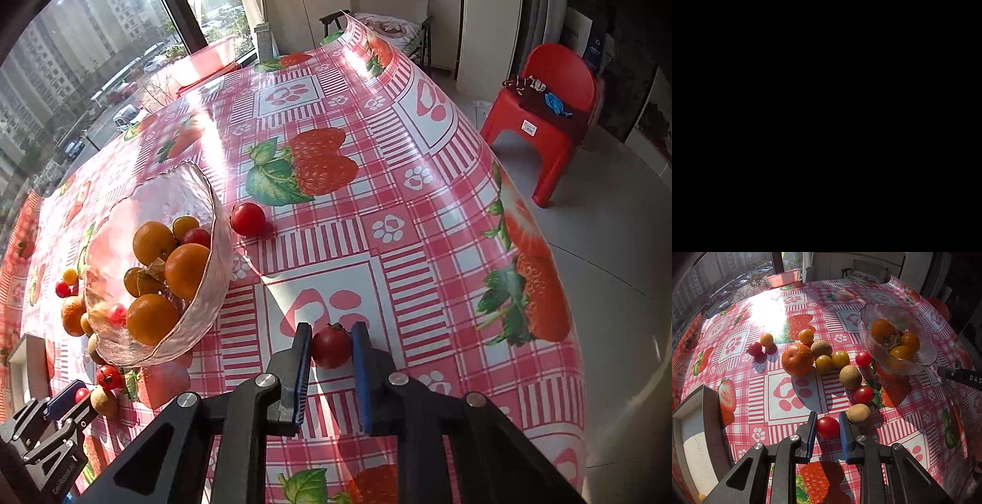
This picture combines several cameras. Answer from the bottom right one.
How much distance lies between the brown fruits at (858, 413) and the bowl at (879, 352), point to point?
Somewhere around 70 mm.
How much distance lies between the tablecloth at (792, 387) and the point at (894, 412), point to point?
Somewhere around 129 mm.
How much distance lies between the point at (773, 303) and the point at (879, 445), point to point?
Somewhere around 342 mm.
How much distance lies between the point at (730, 386) and the point at (813, 336), point to point?
Somewhere around 151 mm.
How much distance lies between the point at (817, 359) and the point at (854, 398), point to point?
Somewhere around 60 mm.
I want the depth gap: how far behind the brown fruits at (858, 413) is the point at (817, 359)?
Roughly 25 mm farther from the camera.
